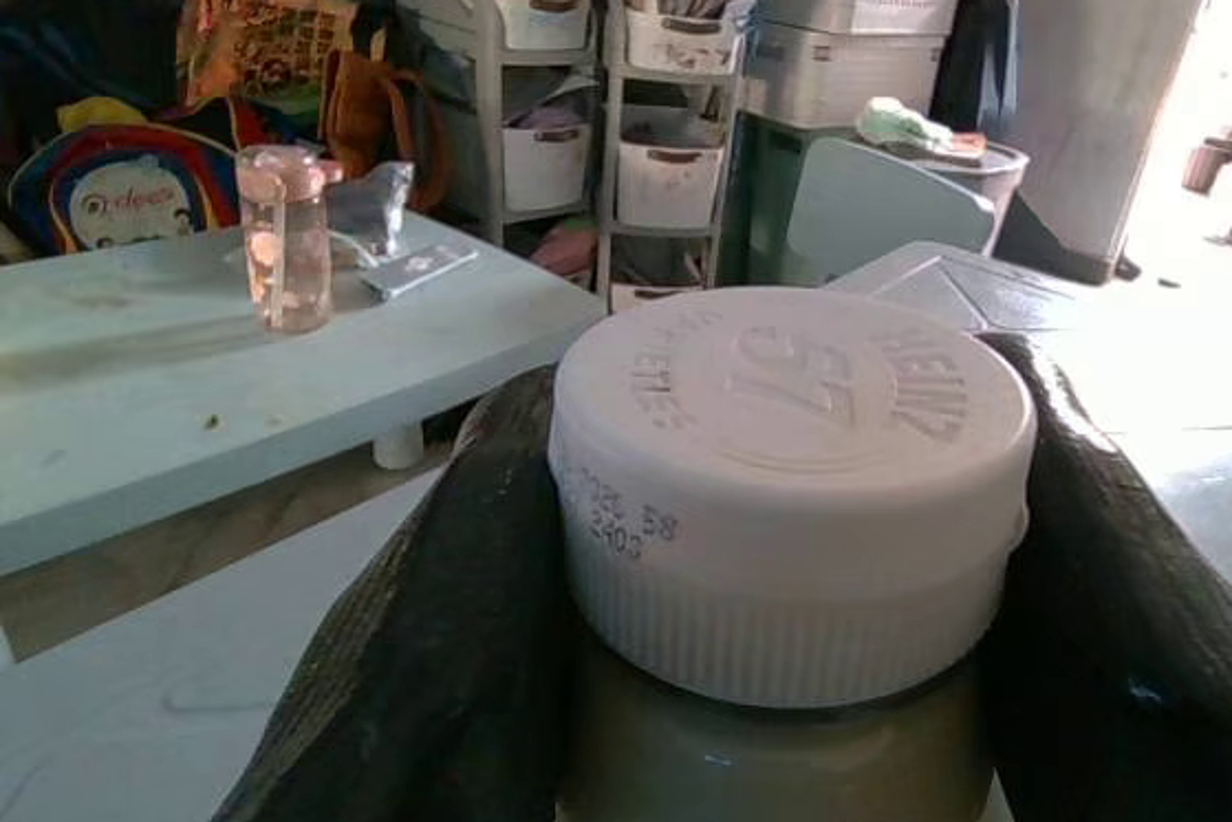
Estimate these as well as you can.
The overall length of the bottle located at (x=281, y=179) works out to 183 millimetres.
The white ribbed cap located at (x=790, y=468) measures 34 millimetres across.
